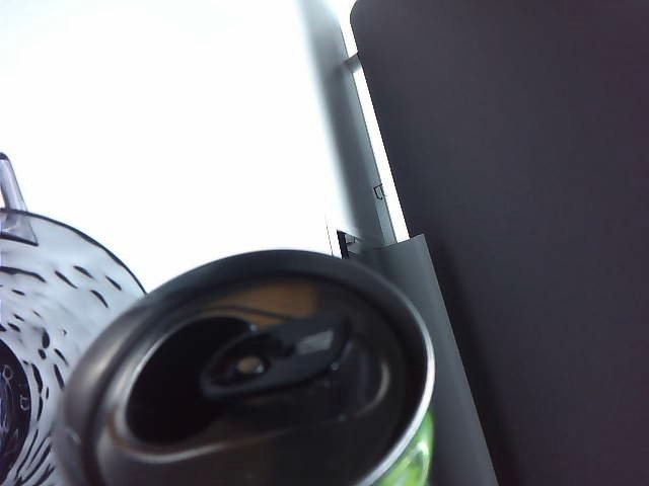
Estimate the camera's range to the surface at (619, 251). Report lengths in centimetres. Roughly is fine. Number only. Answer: 42
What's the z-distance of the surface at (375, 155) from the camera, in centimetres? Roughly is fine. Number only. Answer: 63
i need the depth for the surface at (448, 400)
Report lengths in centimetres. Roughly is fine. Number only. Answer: 44
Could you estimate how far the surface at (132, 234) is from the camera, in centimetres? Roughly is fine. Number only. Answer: 26
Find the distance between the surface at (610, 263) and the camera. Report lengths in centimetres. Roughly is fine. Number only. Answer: 42
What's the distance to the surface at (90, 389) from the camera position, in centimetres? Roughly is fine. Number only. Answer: 7
